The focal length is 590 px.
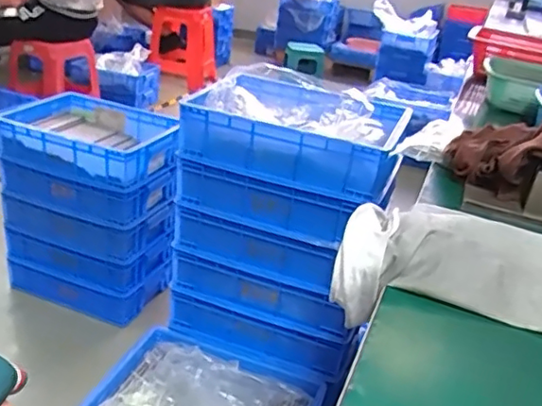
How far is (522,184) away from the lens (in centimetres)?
72.5

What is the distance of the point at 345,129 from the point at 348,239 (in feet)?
1.86

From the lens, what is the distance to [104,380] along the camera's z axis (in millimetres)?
1111

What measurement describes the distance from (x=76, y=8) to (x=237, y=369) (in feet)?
5.45

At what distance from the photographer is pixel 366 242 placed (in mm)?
576

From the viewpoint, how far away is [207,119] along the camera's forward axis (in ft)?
3.48

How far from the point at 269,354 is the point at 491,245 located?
719mm

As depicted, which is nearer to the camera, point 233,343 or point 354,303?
point 354,303

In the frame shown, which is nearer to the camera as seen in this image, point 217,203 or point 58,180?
point 217,203

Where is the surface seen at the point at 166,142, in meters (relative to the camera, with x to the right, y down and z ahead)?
(-0.259, -0.152, 1.480)

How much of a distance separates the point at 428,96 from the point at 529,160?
209.4cm

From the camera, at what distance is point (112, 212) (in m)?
1.40

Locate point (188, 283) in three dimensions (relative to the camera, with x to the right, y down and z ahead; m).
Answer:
(-0.169, 0.166, 1.219)

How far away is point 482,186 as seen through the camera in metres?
0.76

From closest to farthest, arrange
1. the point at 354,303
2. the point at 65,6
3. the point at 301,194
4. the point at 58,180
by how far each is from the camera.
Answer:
the point at 354,303, the point at 301,194, the point at 58,180, the point at 65,6

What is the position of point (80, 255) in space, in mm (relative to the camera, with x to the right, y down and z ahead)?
(-473, 131, 1477)

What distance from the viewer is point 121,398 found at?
1.10m

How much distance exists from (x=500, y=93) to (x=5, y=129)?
1112 millimetres

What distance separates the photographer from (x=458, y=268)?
1.802ft

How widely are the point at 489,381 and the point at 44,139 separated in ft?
3.81

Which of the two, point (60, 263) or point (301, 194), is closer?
point (301, 194)

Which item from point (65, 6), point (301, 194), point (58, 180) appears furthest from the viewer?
point (65, 6)

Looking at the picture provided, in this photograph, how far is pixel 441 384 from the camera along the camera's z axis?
1.806ft
